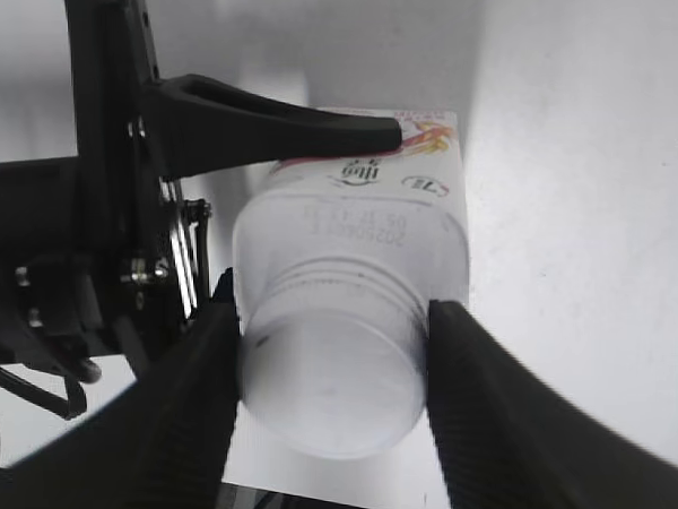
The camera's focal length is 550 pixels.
**How far does the camera sit from the cap at pixel [332, 374]?**
10.6 cm

**hey which is further back, the spot at [588, 189] or the spot at [533, 420]**
the spot at [588, 189]

**camera to the spot at [172, 471] distance pls**
7.6 cm

